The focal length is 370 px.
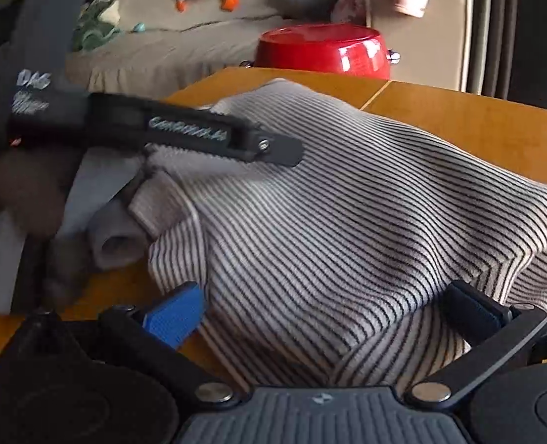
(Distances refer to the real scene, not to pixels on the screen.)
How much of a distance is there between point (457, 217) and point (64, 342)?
0.559 ft

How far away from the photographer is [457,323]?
110mm

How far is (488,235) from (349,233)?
6.8 centimetres

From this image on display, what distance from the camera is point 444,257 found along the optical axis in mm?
154

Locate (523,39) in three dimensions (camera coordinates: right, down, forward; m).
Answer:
(0.841, -0.626, 0.935)

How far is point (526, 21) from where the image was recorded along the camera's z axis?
0.88 m

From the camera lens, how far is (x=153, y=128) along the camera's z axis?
15.9 centimetres

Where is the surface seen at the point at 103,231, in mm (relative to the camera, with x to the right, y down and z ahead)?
(-88, 6, 176)

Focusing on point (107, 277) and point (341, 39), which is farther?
point (341, 39)

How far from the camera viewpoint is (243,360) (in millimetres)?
150

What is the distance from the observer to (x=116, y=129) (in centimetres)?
15.1

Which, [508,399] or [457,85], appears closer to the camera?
[508,399]

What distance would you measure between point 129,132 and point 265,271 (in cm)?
8.7

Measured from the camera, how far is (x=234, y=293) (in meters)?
0.16

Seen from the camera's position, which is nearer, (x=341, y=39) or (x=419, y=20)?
(x=341, y=39)

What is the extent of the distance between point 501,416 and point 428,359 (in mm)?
68

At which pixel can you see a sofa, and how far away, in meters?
[199, 41], 1.188 meters

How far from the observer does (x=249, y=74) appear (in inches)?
20.60

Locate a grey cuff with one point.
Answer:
[115,237]
